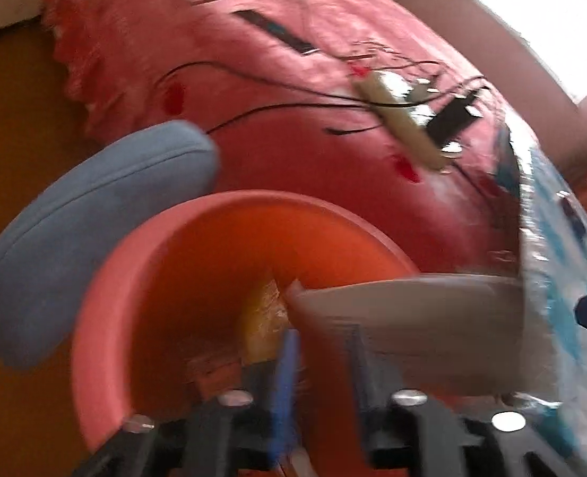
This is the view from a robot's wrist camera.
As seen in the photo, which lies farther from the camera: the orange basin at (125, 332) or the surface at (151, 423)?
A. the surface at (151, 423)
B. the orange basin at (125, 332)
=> B. the orange basin at (125, 332)
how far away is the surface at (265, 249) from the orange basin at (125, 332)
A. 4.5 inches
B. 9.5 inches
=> A. 4.5 inches
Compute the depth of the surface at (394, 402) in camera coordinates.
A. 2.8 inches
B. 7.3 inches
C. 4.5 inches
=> A. 2.8 inches
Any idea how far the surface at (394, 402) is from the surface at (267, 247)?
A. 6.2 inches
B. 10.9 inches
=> A. 6.2 inches
